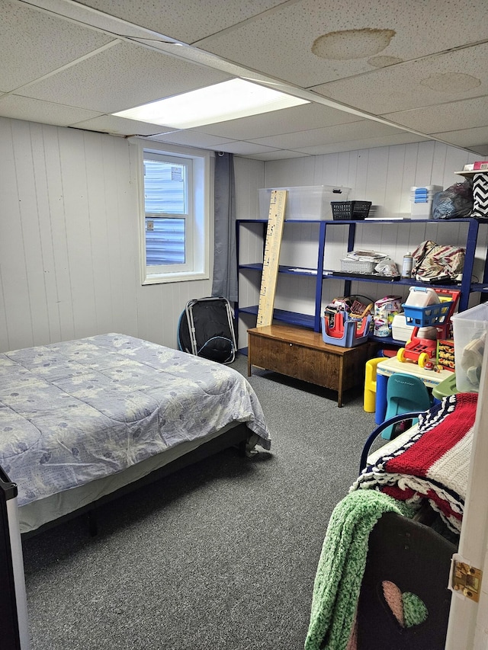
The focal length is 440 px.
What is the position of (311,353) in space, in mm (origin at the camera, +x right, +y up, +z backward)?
(592, -247, -3830)

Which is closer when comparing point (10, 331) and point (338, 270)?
point (10, 331)

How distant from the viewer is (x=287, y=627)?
1688 mm

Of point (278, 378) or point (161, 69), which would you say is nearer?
point (161, 69)

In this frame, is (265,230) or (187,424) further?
(265,230)

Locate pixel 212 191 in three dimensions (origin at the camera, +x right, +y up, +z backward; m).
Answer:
(-0.33, 1.38, -4.51)

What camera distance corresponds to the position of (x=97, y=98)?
98.3 inches

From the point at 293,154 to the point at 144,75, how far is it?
2.55 meters

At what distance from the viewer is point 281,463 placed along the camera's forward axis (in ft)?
9.34

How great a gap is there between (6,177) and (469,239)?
337 centimetres

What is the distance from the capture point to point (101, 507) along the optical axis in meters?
2.36

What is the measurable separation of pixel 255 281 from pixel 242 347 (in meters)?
0.79

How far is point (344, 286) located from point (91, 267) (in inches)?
93.9

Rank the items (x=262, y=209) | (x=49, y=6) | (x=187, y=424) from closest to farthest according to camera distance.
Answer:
(x=49, y=6), (x=187, y=424), (x=262, y=209)

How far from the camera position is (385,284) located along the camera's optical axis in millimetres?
4059

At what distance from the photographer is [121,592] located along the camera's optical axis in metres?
1.84

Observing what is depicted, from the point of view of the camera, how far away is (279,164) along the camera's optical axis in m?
4.82

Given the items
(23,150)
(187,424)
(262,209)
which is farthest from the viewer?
(262,209)

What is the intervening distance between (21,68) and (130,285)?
7.17ft

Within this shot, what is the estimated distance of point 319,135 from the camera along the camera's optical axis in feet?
11.1

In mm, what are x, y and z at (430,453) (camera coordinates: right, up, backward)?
(465, -322, -1090)

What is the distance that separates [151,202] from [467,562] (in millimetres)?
4037

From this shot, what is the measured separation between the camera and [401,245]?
154 inches
